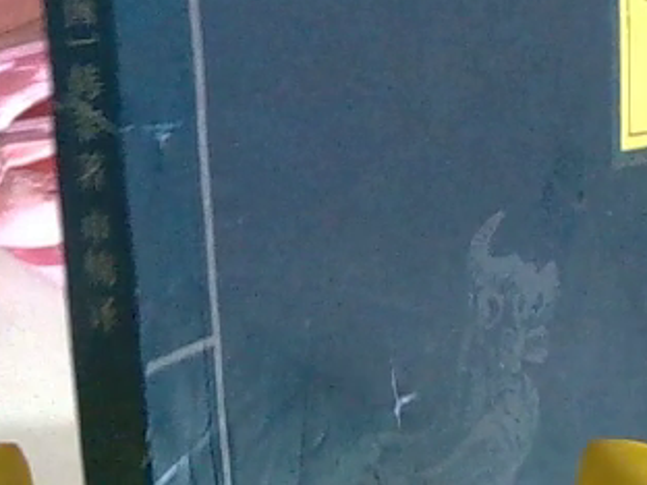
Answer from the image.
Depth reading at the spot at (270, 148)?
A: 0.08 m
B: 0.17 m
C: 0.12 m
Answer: A
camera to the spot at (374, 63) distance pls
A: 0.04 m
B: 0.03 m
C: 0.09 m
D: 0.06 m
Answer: C
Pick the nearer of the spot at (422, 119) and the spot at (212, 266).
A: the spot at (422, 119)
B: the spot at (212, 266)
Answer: B
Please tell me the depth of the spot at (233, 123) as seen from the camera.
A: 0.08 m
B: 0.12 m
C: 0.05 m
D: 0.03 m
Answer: A
